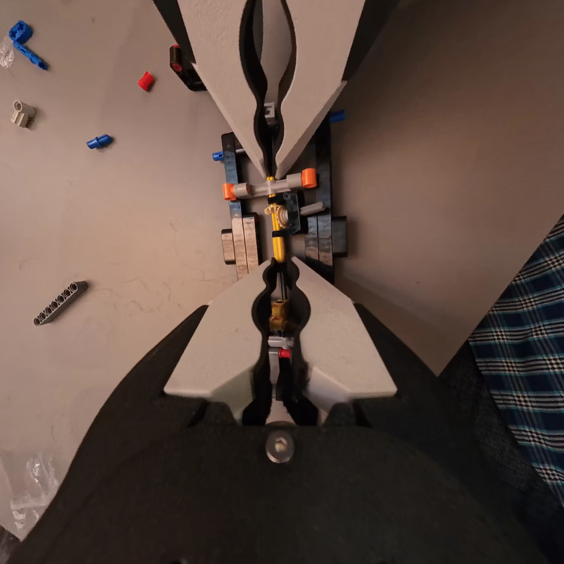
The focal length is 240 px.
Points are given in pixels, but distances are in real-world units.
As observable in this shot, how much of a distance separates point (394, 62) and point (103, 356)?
281mm

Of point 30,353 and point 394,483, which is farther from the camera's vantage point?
point 30,353

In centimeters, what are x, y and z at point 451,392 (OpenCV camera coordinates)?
(11.8, 7.7, 16.5)

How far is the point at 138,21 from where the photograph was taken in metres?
0.150

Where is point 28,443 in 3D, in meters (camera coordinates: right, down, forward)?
(-0.235, 0.150, 0.219)

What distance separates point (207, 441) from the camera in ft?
0.163

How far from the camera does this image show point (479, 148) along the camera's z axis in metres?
0.128

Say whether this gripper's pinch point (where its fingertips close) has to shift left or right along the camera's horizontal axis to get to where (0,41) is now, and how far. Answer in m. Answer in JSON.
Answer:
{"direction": "left", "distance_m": 0.200}

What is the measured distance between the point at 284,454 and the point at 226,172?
5.78 inches

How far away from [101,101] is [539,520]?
1.269ft

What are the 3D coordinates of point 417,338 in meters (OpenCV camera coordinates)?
(0.085, 0.035, 0.148)

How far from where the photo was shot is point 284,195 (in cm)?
13.4

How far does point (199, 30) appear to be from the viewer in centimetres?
8.0

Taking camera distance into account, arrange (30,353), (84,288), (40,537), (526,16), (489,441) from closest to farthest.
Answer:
(40,537) < (526,16) < (489,441) < (84,288) < (30,353)

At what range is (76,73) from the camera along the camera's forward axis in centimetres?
16.2

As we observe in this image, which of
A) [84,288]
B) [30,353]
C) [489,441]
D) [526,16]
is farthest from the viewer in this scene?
[30,353]

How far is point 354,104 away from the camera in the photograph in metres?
0.136

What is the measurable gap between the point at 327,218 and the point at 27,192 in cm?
22.9

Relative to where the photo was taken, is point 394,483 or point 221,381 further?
point 221,381

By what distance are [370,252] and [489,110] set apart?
0.307 ft

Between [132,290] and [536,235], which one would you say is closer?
[536,235]

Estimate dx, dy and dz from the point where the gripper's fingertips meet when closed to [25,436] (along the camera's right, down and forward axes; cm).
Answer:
(-23.7, 15.8, 6.7)

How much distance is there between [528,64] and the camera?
0.119m

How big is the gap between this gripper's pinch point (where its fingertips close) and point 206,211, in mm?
61

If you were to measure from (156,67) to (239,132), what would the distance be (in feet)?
0.325

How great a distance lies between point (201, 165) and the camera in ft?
0.513

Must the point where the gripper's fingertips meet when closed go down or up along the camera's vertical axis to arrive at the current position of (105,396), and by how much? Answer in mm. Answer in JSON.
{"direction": "down", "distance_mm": 110}
